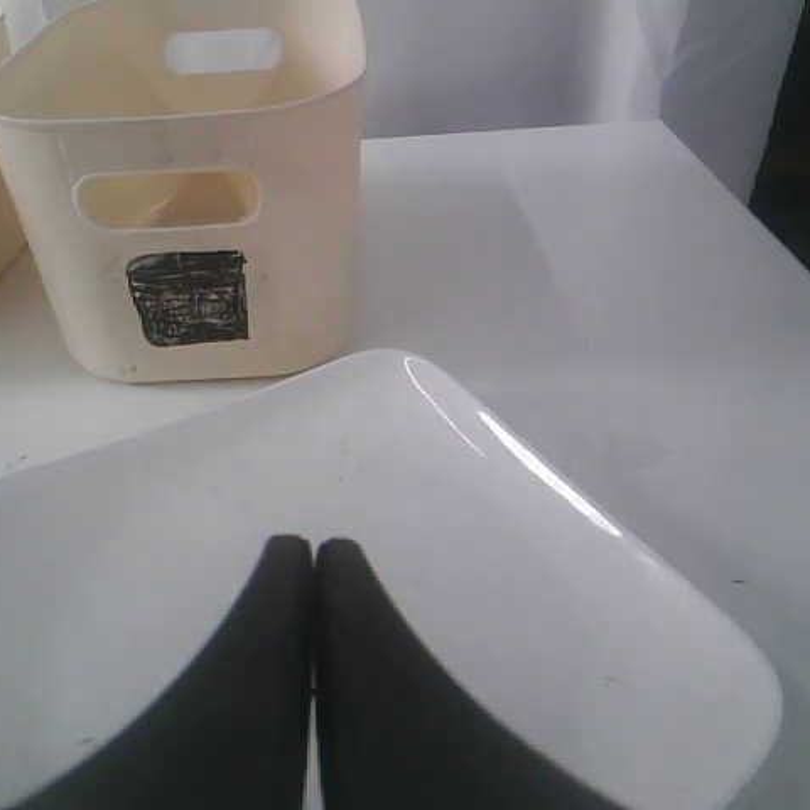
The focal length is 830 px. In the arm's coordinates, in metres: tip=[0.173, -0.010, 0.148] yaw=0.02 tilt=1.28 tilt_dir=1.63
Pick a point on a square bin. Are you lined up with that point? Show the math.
Square bin: pixel (294, 252)
Spot straight below the gripper: below the image
Offset right in the image ≈ -0.012 m
Offset up in the image ≈ 0.245 m
Image right, in the arm's axes = (cos(yaw), sin(yaw)) = (cos(0.02), sin(0.02)) = (1.000, 0.020)
Image up, in the arm's axes = (-sin(yaw), cos(yaw)) = (-0.020, 1.000)
Move = offset right × image right + offset up × image up = -0.012 × (1.000, 0.020) + 0.245 × (-0.020, 1.000) = (-0.017, 0.245) m
New position = tip + move = (0.173, -0.010) + (-0.017, 0.245) = (0.156, 0.235) m
Length of the move = √((-0.017)² + 0.245²) = 0.246 m
Lined up (within 0.02 m)? 0.246 ≥ 0.02, so no
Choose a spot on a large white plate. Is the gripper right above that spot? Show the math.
Large white plate: pixel (108, 559)
Spot straight below the gripper: below the image
Offset right in the image ≈ -0.092 m
Offset up in the image ≈ 0.141 m
Image right, in the arm's axes = (cos(yaw), sin(yaw)) = (cos(0.02), sin(0.02)) = (1.000, 0.020)
Image up, in the arm's axes = (-sin(yaw), cos(yaw)) = (-0.020, 1.000)
Move = offset right × image right + offset up × image up = -0.092 × (1.000, 0.020) + 0.141 × (-0.020, 1.000) = (-0.095, 0.139) m
New position = tip + move = (0.173, -0.010) + (-0.095, 0.139) = (0.078, 0.129) m
Length of the move = √((-0.095)² + 0.139²) = 0.168 m
Lined up (within 0.02 m)? 0.168 ≥ 0.02, so no
